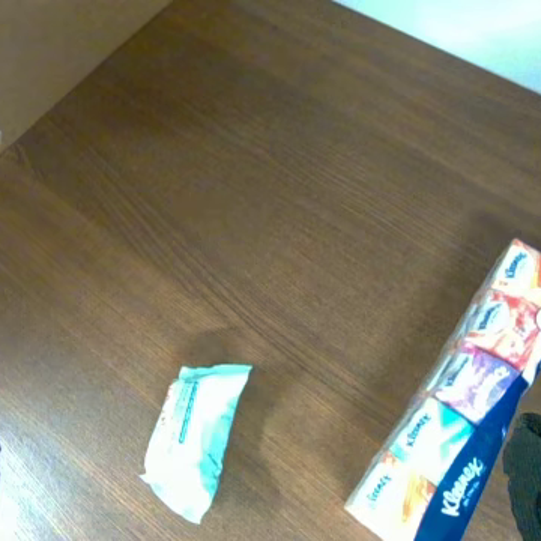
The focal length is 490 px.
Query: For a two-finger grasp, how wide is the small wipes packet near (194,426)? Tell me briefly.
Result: It measures about 2.3 in.
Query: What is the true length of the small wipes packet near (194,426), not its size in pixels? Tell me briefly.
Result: My estimate is 4.5 in.
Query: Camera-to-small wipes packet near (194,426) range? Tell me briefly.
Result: Maybe 15.4 in.
